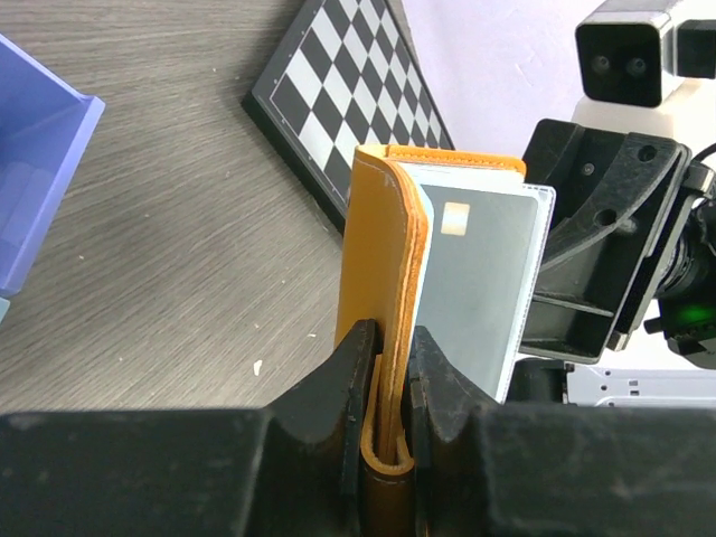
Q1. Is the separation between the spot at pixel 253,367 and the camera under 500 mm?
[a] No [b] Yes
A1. b

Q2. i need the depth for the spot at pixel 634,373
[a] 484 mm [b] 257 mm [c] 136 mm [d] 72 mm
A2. a

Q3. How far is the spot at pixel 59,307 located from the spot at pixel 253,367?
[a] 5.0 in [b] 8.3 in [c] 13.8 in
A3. a

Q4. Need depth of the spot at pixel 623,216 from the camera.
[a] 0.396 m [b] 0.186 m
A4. b

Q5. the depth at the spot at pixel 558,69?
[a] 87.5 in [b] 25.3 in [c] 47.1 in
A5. b

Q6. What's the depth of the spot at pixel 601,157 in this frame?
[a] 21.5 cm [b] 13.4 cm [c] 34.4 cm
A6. a

